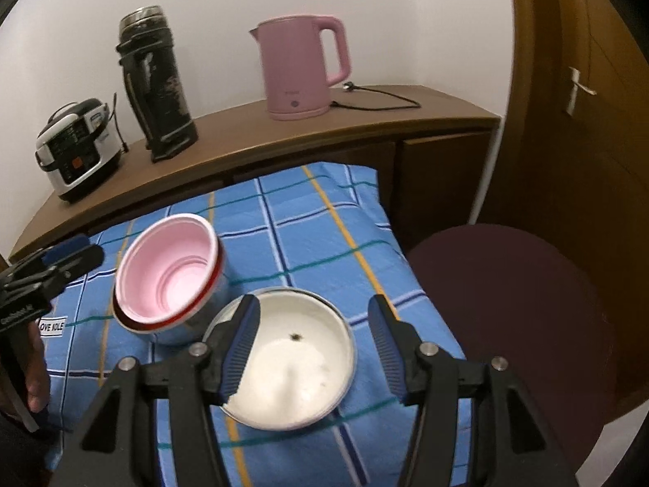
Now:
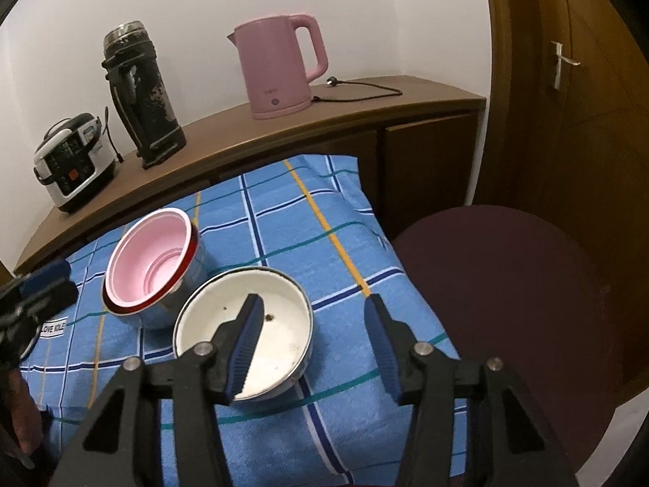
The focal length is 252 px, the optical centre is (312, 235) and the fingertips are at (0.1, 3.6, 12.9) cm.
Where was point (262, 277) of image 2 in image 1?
[295, 300]
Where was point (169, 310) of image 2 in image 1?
[191, 329]
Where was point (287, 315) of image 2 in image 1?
[316, 337]
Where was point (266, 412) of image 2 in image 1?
[297, 434]
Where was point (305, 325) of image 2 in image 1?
[340, 349]
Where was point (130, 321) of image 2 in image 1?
[143, 336]
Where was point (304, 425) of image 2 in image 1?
[335, 446]
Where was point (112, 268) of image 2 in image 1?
[123, 273]
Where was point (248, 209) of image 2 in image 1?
[268, 217]
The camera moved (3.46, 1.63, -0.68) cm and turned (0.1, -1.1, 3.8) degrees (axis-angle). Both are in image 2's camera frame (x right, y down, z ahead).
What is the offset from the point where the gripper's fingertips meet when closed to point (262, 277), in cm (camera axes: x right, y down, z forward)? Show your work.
Same point in image 1: (295, 300)
Lens distortion: small
Without the rotation = (295, 300) rotated by (-0.1, 1.1, -3.8) degrees = (304, 301)
Parallax in x = 304 - 262 = 42 px
Pixels from centre = 304 - 312 = -8 px
Depth = (focal length * move right - pixels from centre * move ahead) / parallax = (252 * 3.46 - (-8) * (-0.68)) / 42 = (871.92 - 5.44) / 42 = 866.48 / 42 = 20.6 cm
Right of the camera = (x - centre x) * depth / focal length = (262 - 312) * 20.6 / 252 = -4.1 cm
Down from the camera = (y - centre y) * depth / focal length = (277 - 235) * 20.6 / 252 = 3.4 cm
From the fingertips = (right, down, depth) - fingertips = (-4.1, 3.4, 20.6) - (0.1, 3.6, 12.9) = (-4.2, -0.2, 7.7) cm
Between the fingers? no
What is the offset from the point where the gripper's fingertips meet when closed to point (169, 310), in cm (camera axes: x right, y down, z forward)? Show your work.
Same point in image 1: (191, 329)
Lens distortion: too large to triangulate
Depth by eye: about 18.1 cm
Right of the camera: about -12.1 cm
Down from the camera: about 6.3 cm
From the fingertips = (right, down, depth) - fingertips = (-12.1, 6.3, 18.1) - (0.1, 3.6, 12.9) = (-12.2, 2.7, 5.2) cm
Between the fingers? no
